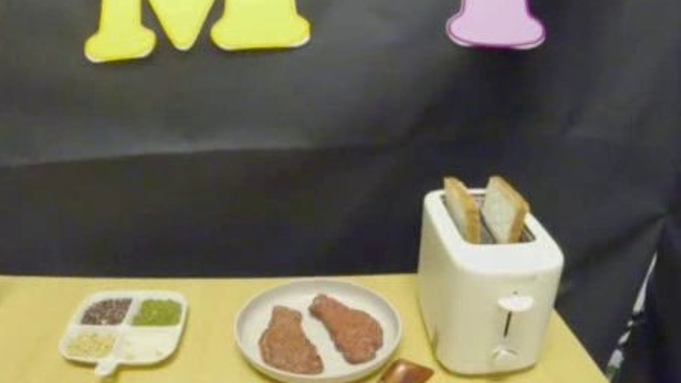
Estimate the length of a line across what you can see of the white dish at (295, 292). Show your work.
Physical span ≈ 20.5 cm
Opposite edges: (234, 333), (400, 333)
Apparent span = 400 - 234 = 166 px
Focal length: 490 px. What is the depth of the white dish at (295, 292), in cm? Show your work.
Distance from the camera = focal length · physical span / apparent span = 490 · 20.5 / 166 = 60.5 cm
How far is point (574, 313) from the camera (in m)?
0.959
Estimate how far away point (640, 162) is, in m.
0.826
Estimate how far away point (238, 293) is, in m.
0.687
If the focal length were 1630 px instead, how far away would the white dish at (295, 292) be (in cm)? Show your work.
Distance from the camera = focal length · physical span / apparent span = 1630 · 20.5 / 166 = 201.3 cm
